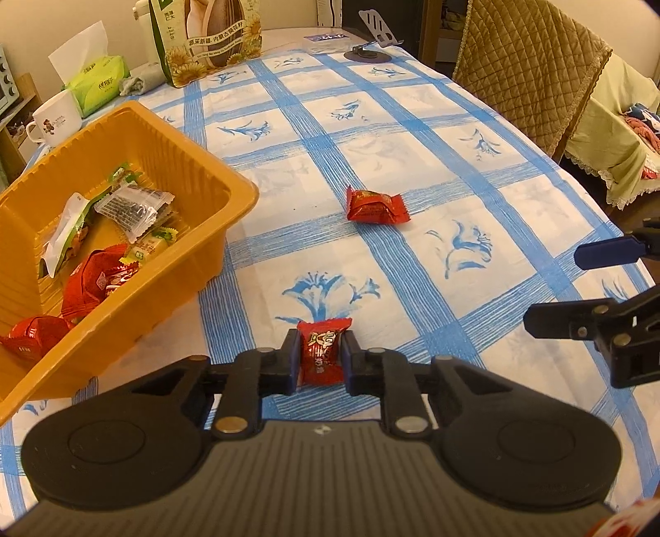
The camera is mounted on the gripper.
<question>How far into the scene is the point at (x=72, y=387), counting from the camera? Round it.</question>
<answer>5 inches</answer>
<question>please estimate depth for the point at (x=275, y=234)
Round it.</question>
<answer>9 inches</answer>
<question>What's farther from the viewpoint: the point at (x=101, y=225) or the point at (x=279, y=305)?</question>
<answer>the point at (x=101, y=225)</answer>
